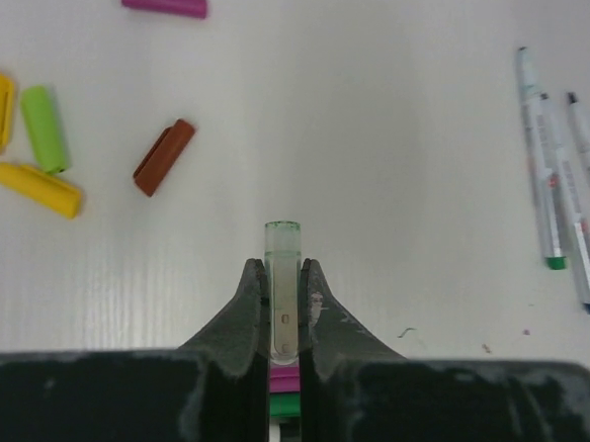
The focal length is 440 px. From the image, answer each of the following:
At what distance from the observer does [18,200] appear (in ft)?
0.704

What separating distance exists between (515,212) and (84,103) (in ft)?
0.799

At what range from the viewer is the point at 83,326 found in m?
0.218

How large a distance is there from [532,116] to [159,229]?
0.718 ft

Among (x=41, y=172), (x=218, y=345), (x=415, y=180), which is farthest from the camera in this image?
(x=415, y=180)

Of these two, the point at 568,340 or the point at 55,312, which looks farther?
the point at 568,340

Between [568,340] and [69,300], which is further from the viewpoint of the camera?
[568,340]

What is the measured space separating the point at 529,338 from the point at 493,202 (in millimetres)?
82

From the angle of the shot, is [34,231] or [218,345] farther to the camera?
[34,231]

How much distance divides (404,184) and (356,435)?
0.222 metres

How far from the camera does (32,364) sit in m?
0.034

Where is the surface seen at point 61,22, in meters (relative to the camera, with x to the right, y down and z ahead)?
(-0.119, -0.101, 0.219)

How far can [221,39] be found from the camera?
23.0 cm

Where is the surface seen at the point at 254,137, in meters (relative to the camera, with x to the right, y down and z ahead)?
(-0.022, -0.045, 0.232)

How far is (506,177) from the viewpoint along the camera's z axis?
252 mm

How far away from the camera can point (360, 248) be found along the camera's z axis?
23.9cm

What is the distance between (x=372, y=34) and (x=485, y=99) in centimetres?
7.5

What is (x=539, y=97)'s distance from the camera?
0.830ft

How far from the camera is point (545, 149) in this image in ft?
0.833

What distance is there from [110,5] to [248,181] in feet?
0.378

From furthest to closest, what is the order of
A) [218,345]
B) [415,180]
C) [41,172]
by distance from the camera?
[415,180] > [41,172] > [218,345]

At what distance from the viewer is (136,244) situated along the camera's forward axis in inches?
8.75

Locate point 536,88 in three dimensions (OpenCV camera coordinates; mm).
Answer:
(141, -78, 253)
